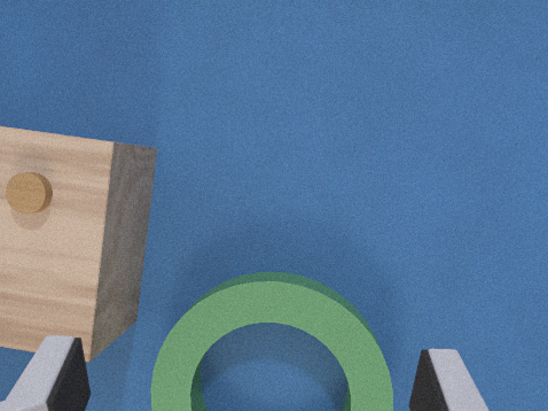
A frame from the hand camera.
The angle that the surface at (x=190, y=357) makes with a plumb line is 90°.
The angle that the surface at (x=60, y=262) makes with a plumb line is 90°.
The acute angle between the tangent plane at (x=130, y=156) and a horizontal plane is 90°.
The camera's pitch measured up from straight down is 5°.
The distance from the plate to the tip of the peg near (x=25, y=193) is 0.6 centimetres.
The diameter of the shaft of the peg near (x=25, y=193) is 1.6 centimetres.
